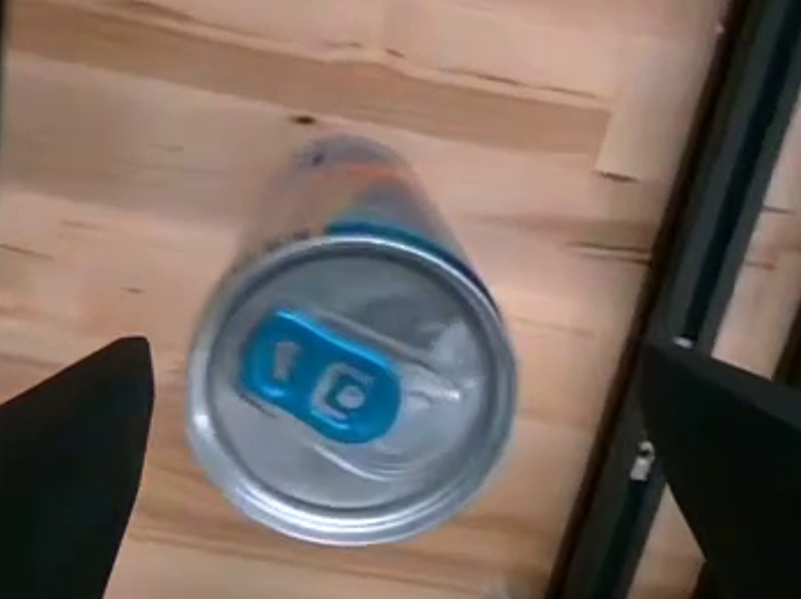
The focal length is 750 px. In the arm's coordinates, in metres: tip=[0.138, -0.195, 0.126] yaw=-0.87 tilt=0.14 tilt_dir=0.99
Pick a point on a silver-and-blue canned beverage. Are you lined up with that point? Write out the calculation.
Silver-and-blue canned beverage: pixel (354, 354)
Where the gripper would land: (415, 355)
Offset right in the image: about -0.010 m
Offset up in the image: about 0.001 m
Image right, in the arm's axes = (cos(yaw), sin(yaw)) = (cos(-0.87), sin(-0.87)) = (0.645, -0.764)
Image up, in the arm's axes = (-sin(yaw), cos(yaw)) = (0.764, 0.645)
Move = offset right * image right + offset up * image up = -0.010 * (0.645, -0.764) + 0.001 * (0.764, 0.645) = (-0.006, 0.008) m
Target = tip + move = (0.138, -0.195) + (-0.006, 0.008) = (0.132, -0.187) m
Distance to move = sqrt((-0.006)^2 + 0.008^2) = 0.010 m
Lined up (within 0.02 m)? 0.010 < 0.02, so yes
